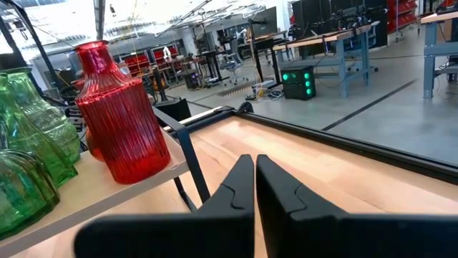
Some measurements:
required jaw opening for the red vase	5.8 cm.
